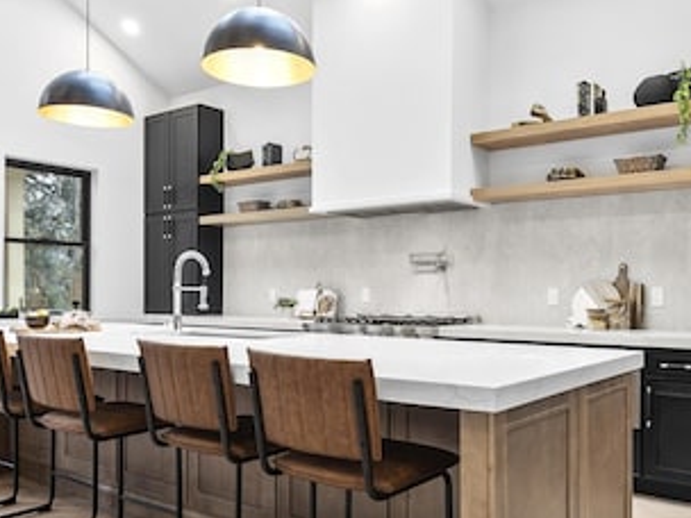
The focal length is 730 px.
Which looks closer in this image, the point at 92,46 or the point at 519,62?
the point at 519,62

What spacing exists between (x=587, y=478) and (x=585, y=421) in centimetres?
19

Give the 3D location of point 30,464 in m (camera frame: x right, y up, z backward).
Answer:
(-1.73, -1.15, -4.11)

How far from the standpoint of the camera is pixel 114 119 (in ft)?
14.0

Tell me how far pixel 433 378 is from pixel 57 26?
601 cm

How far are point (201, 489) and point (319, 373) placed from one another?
1550mm

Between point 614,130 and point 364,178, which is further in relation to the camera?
point 364,178

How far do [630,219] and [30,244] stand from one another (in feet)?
16.6

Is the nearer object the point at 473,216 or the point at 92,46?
the point at 473,216

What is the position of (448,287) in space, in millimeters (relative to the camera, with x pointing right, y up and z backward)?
(777, -216, -5323)

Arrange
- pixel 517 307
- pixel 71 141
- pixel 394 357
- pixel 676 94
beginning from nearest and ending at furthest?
pixel 394 357, pixel 676 94, pixel 517 307, pixel 71 141

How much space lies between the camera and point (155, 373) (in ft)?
8.08

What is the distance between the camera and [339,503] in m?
2.63

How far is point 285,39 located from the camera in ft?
10.1

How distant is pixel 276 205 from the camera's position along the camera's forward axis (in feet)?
21.1

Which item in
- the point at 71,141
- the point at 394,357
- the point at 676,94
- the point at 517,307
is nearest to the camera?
the point at 394,357

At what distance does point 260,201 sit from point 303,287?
85 centimetres

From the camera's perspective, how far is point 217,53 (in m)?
3.14

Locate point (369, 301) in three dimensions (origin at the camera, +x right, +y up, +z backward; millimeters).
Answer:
(206, -345, -5816)

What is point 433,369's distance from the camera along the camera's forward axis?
202 cm

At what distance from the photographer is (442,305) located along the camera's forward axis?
535cm

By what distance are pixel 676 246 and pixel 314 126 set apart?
108 inches

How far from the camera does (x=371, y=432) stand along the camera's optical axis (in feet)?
5.94
